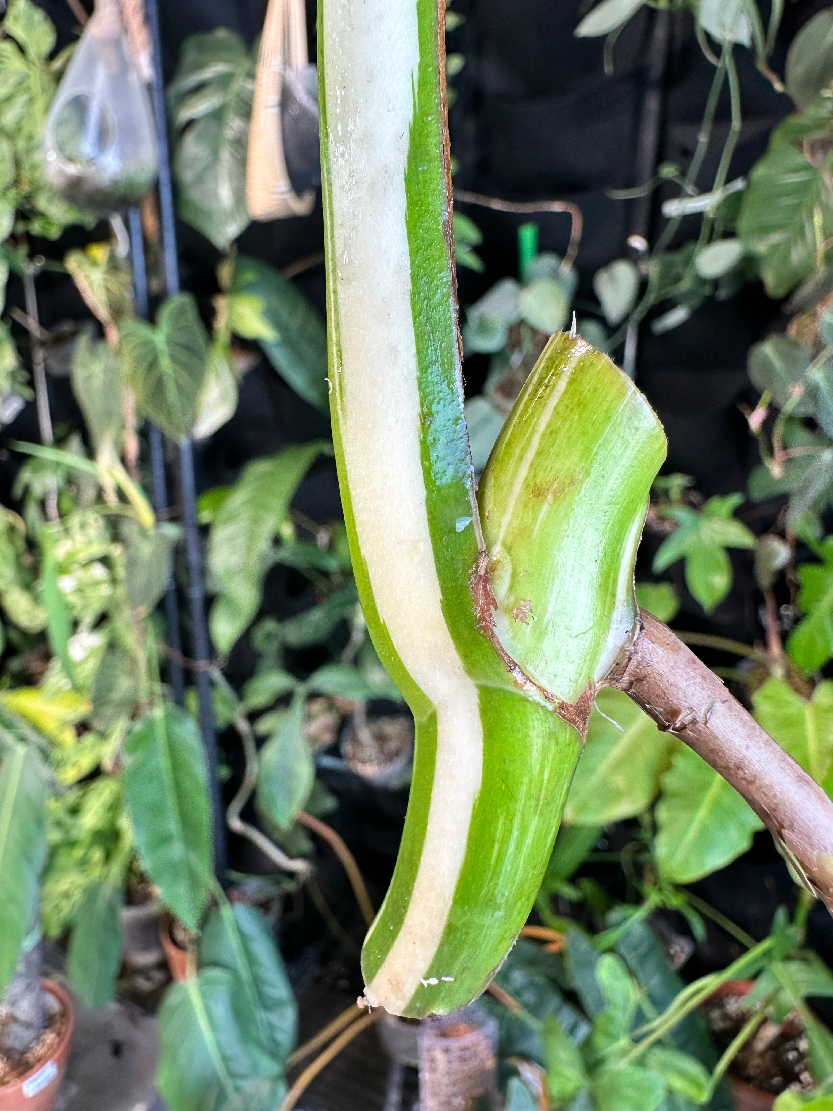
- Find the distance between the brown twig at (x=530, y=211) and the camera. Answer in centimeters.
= 67.0
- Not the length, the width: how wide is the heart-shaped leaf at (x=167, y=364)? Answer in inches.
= 2.2
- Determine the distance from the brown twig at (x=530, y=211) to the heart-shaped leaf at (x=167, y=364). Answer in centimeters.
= 27.7
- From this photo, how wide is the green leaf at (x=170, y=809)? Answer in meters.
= 0.056
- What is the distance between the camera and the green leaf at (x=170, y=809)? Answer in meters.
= 0.654
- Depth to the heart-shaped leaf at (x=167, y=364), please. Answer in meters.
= 0.629
